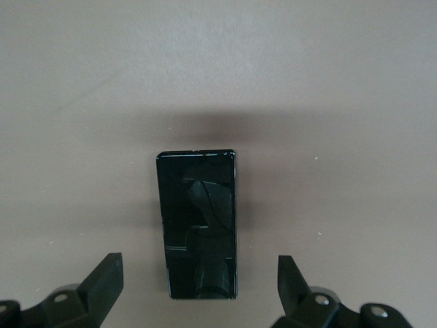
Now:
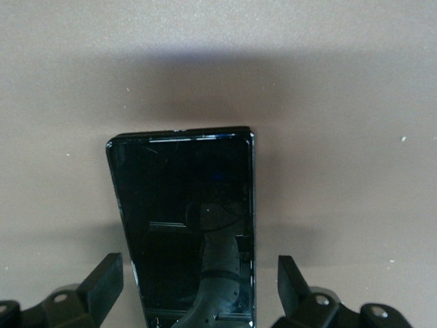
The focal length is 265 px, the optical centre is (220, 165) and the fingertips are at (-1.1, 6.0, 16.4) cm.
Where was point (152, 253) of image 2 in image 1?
[176, 221]
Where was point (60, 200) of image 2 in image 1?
[122, 189]
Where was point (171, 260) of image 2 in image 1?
[187, 226]
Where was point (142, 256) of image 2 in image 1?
[169, 223]
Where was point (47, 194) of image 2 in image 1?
[115, 185]
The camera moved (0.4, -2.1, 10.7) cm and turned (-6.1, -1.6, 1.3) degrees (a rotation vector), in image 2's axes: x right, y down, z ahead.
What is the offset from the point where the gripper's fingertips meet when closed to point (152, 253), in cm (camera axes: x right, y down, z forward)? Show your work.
In image 1: (176, 221)
Lens distortion: small
Corrected for the turn = (176, 221) rotated by (6.1, 1.6, -1.3) degrees = (185, 193)
Disparity in y = 193 − 253 = -60 px
Pixels from centre = 193 − 165 = 28 px
Depth = (focal length × move down − pixels from centre × move ahead) / disparity = (265 × (-2.1) − 28 × 10.7) / (-60) = (-556.5 − 299.6) / (-60) = -856.1 / (-60) = 14.3 cm
Right of the camera = (x − centre x) × depth / focal length = (152 − 220) × 14.3 / 265 = -3.7 cm
Down from the camera = (y − centre y) × depth / focal length = (253 − 165) × 14.3 / 265 = 4.7 cm
Offset = (right, down, depth) − fingertips = (-3.7, 4.7, 14.3) − (-1.1, 6.0, 16.4) = (-2.6, -1.3, -2.1) cm
If I closed now, would that point be between the fingertips? maybe
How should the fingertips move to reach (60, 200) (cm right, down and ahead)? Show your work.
In image 1: (122, 189)
Lens distortion: small
Corrected for the turn = (122, 189) rotated by (6.1, 1.6, -1.3) degrees = (131, 163)
Disparity in x = 131 − 60 = 71 px
Pixels from centre = 131 − 220 = -89 px
Depth = (focal length × move right − pixels from centre × move ahead) / disparity = (265 × 0.4 − (-89) × 10.7) / 71 = (106 − (-952.3)) / 71 = 1058.3 / 71 = 14.9 cm
Right of the camera = (x − centre x) × depth / focal length = (60 − 220) × 14.9 / 265 = -9.0 cm
Down from the camera = (y − centre y) × depth / focal length = (200 − 165) × 14.9 / 265 = 2.0 cm
Offset = (right, down, depth) − fingertips = (-9.0, 2.0, 14.9) − (-1.1, 6.0, 16.4) = (-7.9, -4.0, -1.5) cm
If I closed now, would that point be between the fingertips? no
